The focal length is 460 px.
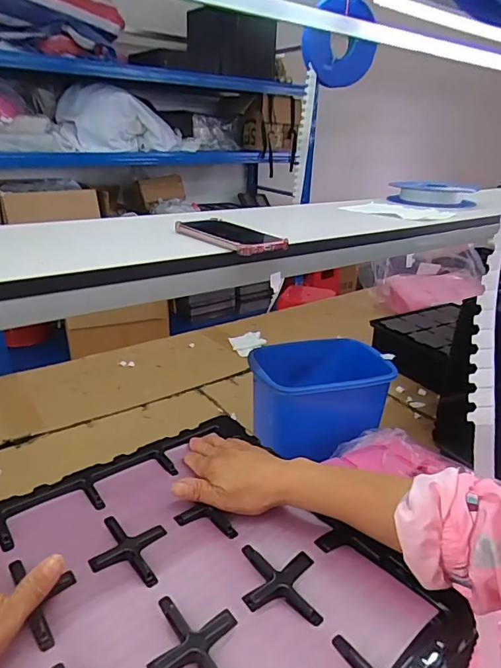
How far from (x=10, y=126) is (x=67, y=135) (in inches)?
9.92

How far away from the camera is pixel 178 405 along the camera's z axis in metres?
1.11

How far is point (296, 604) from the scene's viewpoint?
35.3 cm

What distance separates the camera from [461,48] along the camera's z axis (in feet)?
3.17

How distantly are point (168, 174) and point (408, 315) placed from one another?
182.4 cm

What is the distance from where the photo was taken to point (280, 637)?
331 millimetres

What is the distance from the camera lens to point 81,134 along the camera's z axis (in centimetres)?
217.5

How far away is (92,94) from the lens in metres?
2.15

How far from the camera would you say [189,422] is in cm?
107.9

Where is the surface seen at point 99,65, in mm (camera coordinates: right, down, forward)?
(-685, -1216, 2067)

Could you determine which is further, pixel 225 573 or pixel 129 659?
pixel 225 573

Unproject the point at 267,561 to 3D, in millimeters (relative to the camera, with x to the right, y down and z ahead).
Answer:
(14, 195, 390)

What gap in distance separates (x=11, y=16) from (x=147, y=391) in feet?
5.42

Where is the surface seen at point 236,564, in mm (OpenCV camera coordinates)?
(-12, 196, 388)

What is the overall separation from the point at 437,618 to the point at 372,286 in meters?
1.67

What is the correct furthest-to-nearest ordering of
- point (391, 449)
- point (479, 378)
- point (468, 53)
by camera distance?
point (468, 53) > point (391, 449) > point (479, 378)

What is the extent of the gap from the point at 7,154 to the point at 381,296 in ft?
5.61

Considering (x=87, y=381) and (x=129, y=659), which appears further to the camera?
(x=87, y=381)

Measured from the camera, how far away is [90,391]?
3.766 ft

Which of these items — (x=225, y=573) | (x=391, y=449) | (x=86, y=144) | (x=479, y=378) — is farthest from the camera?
(x=86, y=144)

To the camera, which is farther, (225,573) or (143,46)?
(143,46)

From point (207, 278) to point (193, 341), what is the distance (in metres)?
0.88

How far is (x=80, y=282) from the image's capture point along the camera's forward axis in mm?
474
